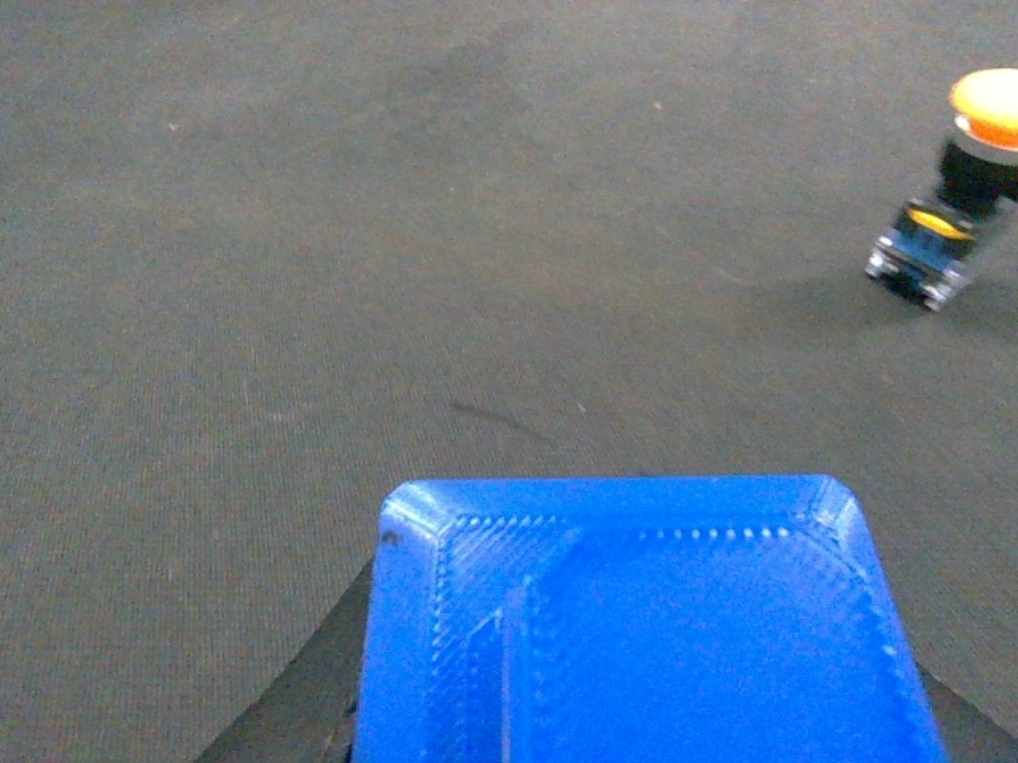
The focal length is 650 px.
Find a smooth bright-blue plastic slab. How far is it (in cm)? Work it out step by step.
Pixel: (684, 619)
Opposite edges: (369, 619), (897, 619)
Size in pixels = 897 - 369 = 528 px
Physical size ≈ 5.3 cm
Distance = focal length × physical size / size in pixels = 650 × 5.3 / 528 = 6.5 cm
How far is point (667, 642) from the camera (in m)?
0.06
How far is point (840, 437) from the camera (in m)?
0.22
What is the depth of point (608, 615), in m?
0.06
